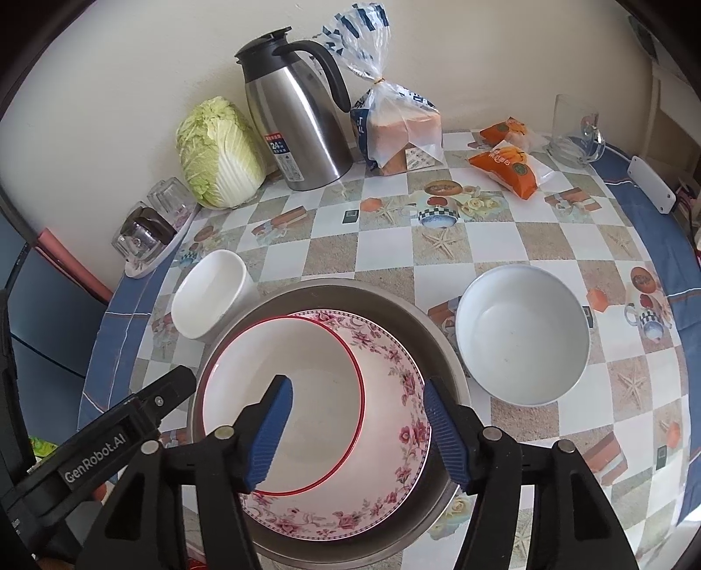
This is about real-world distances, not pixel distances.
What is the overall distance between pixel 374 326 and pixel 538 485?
0.155m

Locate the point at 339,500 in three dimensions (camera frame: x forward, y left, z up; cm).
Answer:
(16.2, 1.2, -14.1)

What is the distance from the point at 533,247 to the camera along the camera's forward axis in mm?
251

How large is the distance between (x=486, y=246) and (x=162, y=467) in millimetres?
320

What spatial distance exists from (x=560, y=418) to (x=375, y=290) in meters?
0.200

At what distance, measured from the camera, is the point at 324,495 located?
168 millimetres

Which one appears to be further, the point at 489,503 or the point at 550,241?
the point at 550,241

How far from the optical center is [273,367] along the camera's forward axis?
7.95 inches

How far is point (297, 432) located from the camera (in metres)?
0.203

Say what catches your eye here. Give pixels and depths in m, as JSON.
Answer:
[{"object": "flask", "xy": [293, 119], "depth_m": 0.308}]

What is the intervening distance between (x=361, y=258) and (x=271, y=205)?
0.728ft

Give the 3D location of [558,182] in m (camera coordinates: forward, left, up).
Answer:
(0.285, -0.306, 0.191)

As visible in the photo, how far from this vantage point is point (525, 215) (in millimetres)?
275

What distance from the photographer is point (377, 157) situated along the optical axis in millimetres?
332

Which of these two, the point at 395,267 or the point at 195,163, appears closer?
the point at 395,267

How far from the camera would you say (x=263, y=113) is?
0.990 ft

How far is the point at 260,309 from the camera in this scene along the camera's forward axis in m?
0.236

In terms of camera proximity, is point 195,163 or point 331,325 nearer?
point 331,325
